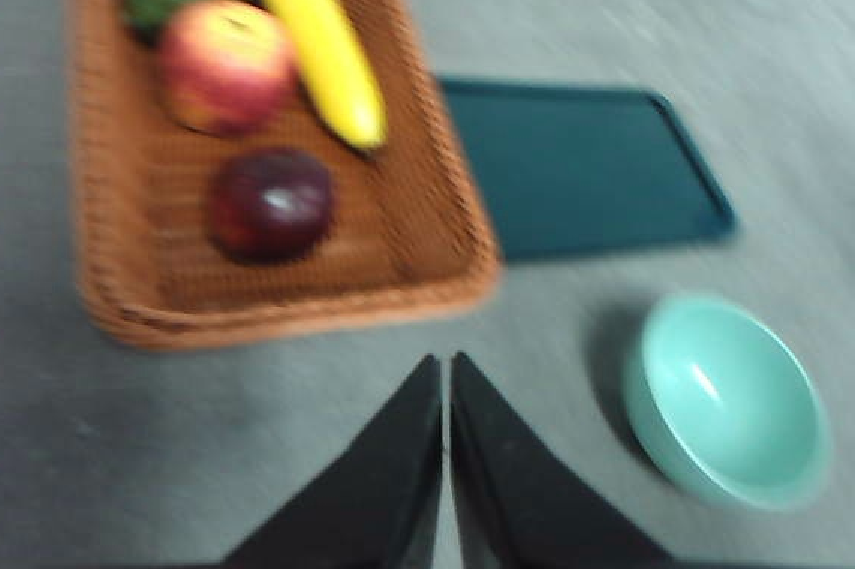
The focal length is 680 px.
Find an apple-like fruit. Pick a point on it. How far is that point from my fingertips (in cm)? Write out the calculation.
Where the fingertips would meet: pixel (452, 373), depth ≈ 12.3 cm
Apple-like fruit: pixel (225, 65), depth ≈ 35.3 cm
Forward = object depth - fingertip depth = 35.3 - 12.3 = 23.0 cm
Right of the fingertips ≈ -11.6 cm
Down from the fingertips ≈ -10.5 cm
Total distance = sqrt(forward^2 + right^2 + down^2) = sqrt(23.0^2 + (-11.6)^2 + (-10.5)^2) = 27.8 cm
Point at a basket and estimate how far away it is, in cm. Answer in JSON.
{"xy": [420, 253], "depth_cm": 39.0}
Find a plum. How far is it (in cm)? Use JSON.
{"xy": [271, 204], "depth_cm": 32.1}
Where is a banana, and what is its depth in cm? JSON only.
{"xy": [298, 0], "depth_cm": 41.0}
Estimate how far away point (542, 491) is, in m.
0.078
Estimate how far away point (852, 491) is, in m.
0.454
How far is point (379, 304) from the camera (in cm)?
32.0
